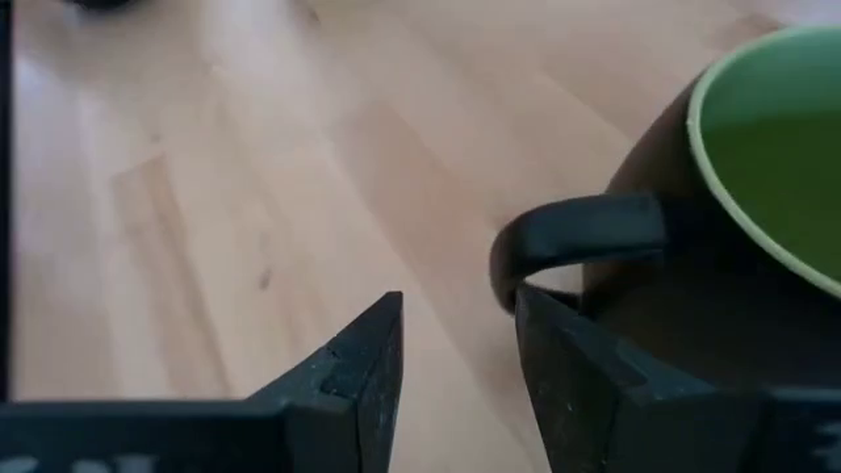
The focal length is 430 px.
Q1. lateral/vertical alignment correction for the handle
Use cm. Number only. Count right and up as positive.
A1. (+3.1, +2.4)

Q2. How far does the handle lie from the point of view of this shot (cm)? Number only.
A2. 9.6

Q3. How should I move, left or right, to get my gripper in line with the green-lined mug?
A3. right

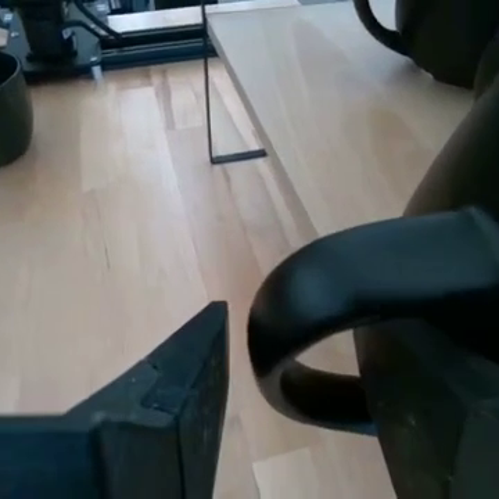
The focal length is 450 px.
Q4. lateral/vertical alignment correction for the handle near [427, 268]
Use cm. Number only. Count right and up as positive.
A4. (+2.6, +2.1)

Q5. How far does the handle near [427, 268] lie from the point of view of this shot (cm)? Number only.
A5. 9.0

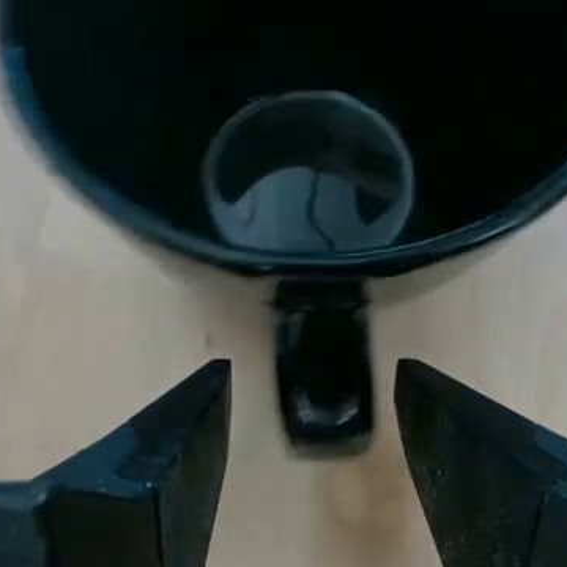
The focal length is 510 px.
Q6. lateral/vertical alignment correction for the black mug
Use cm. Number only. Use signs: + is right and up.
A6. (+0.8, +4.4)

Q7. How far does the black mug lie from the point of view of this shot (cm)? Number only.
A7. 16.6

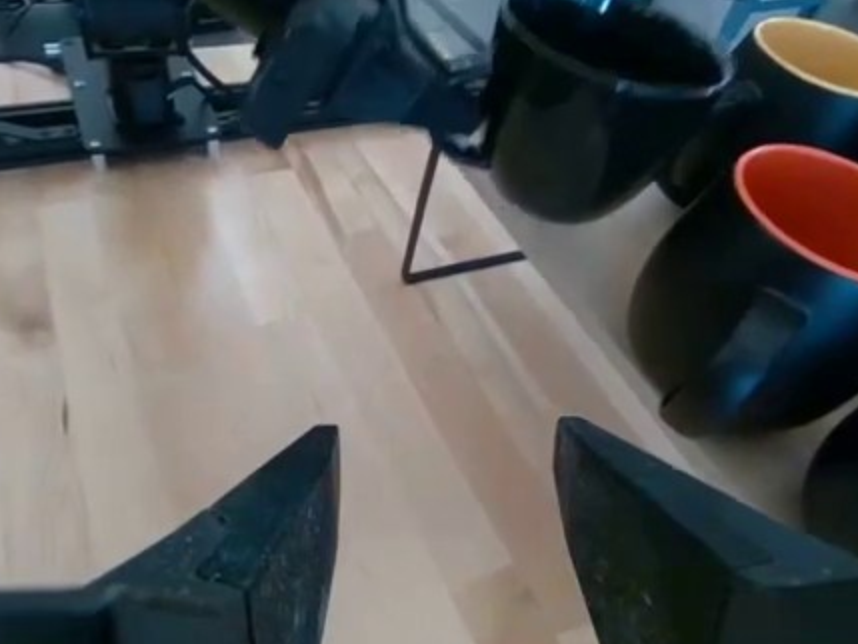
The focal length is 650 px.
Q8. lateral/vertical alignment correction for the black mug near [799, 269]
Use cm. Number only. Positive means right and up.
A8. (+14.1, +0.1)

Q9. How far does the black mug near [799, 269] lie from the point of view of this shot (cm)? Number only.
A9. 23.5

